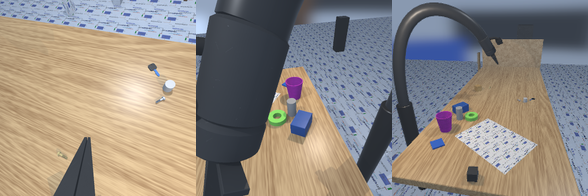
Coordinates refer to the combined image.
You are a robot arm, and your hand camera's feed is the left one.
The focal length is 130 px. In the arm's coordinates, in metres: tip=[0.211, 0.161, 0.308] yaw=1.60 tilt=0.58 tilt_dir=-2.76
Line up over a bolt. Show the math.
Bolt: pixel (61, 155)
Where the gripper would land: (111, 143)
Offset right in the picture: about -0.130 m
Offset up in the picture: about -0.034 m
Picture right, in the arm's axes = (cos(yaw), sin(yaw)) = (cos(1.60), sin(1.60)) = (-0.029, 1.000)
Picture up, in the arm's axes = (-sin(yaw), cos(yaw)) = (-1.000, -0.029)
Move = offset right * picture right + offset up * picture up = -0.130 * (-0.029, 1.000) + (-0.034) * (-1.000, -0.029) = (0.038, -0.129) m
Target = tip + move = (0.211, 0.161) + (0.038, -0.129) = (0.249, 0.032) m
Distance to move = sqrt(0.038^2 + (-0.129)^2) = 0.134 m
Lined up to begin with (within 0.02 m)? 0.134 >= 0.02, so no
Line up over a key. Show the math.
Key: pixel (153, 68)
Where the gripper would land: (111, 143)
Offset right in the picture: about 0.123 m
Offset up in the picture: about 0.207 m
Picture right, in the arm's axes = (cos(yaw), sin(yaw)) = (cos(1.60), sin(1.60)) = (-0.029, 1.000)
Picture up, in the arm's axes = (-sin(yaw), cos(yaw)) = (-1.000, -0.029)
Move = offset right * picture right + offset up * picture up = 0.123 * (-0.029, 1.000) + 0.207 * (-1.000, -0.029) = (-0.211, 0.117) m
Target = tip + move = (0.211, 0.161) + (-0.211, 0.117) = (0.000, 0.278) m
Distance to move = sqrt((-0.211)^2 + 0.117^2) = 0.241 m
Lined up to begin with (within 0.02 m)? 0.241 >= 0.02, so no
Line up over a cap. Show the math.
Cap: pixel (168, 86)
Where the gripper would land: (111, 143)
Offset right in the picture: about 0.147 m
Offset up in the picture: about 0.141 m
Picture right, in the arm's axes = (cos(yaw), sin(yaw)) = (cos(1.60), sin(1.60)) = (-0.029, 1.000)
Picture up, in the arm's axes = (-sin(yaw), cos(yaw)) = (-1.000, -0.029)
Move = offset right * picture right + offset up * picture up = 0.147 * (-0.029, 1.000) + 0.141 * (-1.000, -0.029) = (-0.145, 0.143) m
Target = tip + move = (0.211, 0.161) + (-0.145, 0.143) = (0.066, 0.304) m
Distance to move = sqrt((-0.145)^2 + 0.143^2) = 0.204 m
Lined up to begin with (within 0.02 m)? 0.204 >= 0.02, so no
